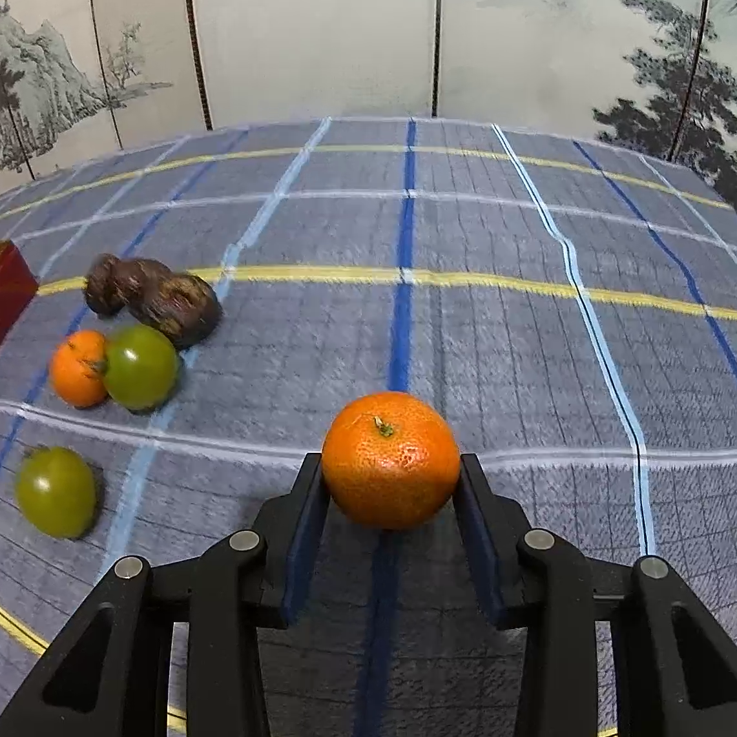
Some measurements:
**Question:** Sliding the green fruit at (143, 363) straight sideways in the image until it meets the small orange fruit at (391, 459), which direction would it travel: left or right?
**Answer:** right

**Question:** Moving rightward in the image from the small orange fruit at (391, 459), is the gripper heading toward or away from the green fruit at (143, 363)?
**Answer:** away from

